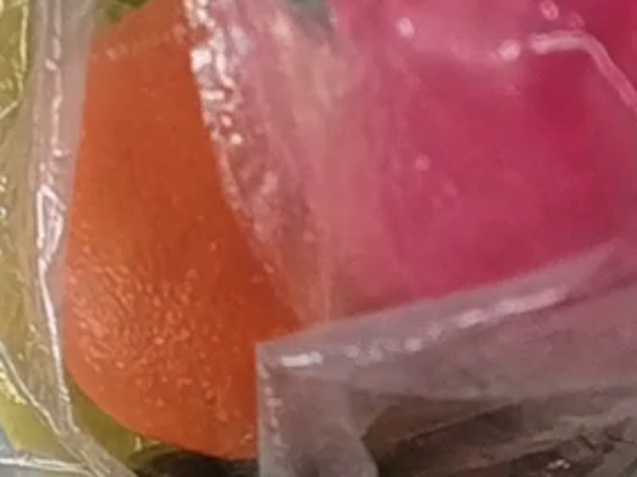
camera to the spot at pixel (223, 419) distance pls
Use inches. about 3.9 inches
Can you tell how far the spot at pixel (79, 365) is from the camera? Use inches. about 4.0 inches
What's the depth of the spot at pixel (203, 286) in this frame? Use inches. about 3.8 inches
Where along the depth axis is the spot at pixel (154, 237), counting from the camera? Use inches. about 3.8 inches
camera to the spot at pixel (23, 410) distance pls
Use inches. about 4.3 inches
If I'm looking through this camera, how far away is the spot at pixel (79, 273)? Use inches. about 3.9 inches
How much distance separates the camera from the spot at pixel (172, 381)? Use inches. about 3.9 inches
